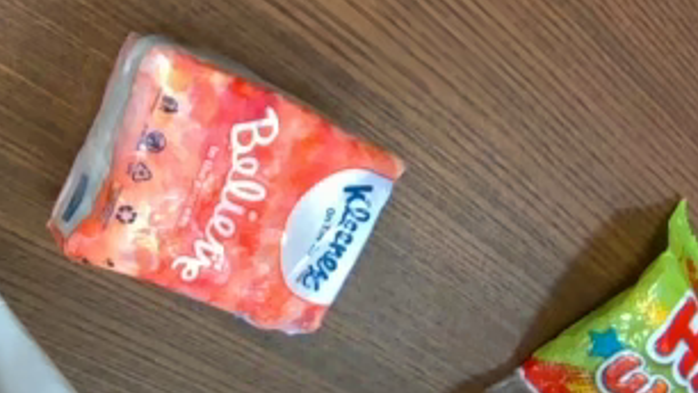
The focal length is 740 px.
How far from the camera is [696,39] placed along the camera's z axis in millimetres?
257

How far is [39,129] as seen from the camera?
0.17 m

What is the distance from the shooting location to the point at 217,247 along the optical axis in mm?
174

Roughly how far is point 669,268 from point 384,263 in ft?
0.32

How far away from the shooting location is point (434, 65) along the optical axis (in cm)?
21.8

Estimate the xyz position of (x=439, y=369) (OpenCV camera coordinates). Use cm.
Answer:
(2.9, 5.8, 25.6)

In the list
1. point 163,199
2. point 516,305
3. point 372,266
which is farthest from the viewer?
point 516,305

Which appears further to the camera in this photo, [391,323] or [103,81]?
[391,323]

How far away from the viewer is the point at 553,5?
0.23 metres

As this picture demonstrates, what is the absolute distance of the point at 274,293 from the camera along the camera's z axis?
185 mm

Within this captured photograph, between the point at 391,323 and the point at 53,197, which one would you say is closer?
the point at 53,197

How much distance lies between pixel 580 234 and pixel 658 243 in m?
0.04

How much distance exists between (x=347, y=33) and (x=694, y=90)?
128mm

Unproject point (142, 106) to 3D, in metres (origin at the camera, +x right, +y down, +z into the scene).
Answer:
(-0.045, -0.019, 0.155)

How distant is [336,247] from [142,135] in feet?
0.19

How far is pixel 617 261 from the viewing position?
274mm

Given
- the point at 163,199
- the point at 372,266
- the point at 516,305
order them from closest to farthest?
the point at 163,199 < the point at 372,266 < the point at 516,305

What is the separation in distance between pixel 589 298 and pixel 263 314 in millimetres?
138

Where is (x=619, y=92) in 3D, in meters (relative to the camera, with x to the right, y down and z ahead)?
(0.084, -0.033, 0.250)

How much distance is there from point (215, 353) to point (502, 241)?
100mm

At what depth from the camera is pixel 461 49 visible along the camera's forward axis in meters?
0.22

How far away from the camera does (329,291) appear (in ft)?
0.63
